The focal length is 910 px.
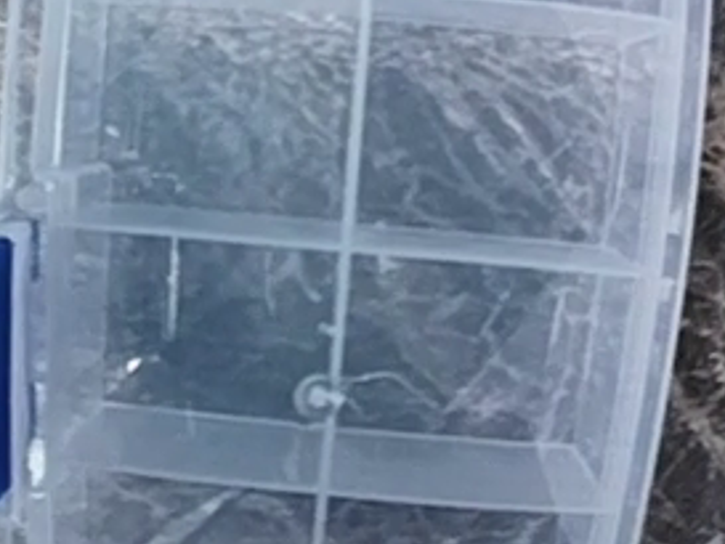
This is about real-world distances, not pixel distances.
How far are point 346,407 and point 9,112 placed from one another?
0.180ft

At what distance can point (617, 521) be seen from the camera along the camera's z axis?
0.371 ft

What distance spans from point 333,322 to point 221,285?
0.014m

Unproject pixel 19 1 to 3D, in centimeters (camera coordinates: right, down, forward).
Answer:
(-4.1, -3.3, 10.2)

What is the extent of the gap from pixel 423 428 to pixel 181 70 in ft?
0.170

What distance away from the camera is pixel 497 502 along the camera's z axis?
11.2 cm

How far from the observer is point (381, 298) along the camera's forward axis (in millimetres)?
108

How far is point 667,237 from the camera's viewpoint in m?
0.107

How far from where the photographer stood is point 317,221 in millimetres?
106

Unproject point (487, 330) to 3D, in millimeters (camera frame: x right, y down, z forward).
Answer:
(15, 7, 109)

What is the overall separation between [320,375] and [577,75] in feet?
0.155

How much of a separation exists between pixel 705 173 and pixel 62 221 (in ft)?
0.257

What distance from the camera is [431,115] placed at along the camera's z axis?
0.105 meters

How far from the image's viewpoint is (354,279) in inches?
4.23

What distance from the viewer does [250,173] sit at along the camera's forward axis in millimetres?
105

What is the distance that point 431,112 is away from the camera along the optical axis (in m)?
0.105

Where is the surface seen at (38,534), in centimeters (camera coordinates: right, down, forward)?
(-4.3, 3.5, 11.3)
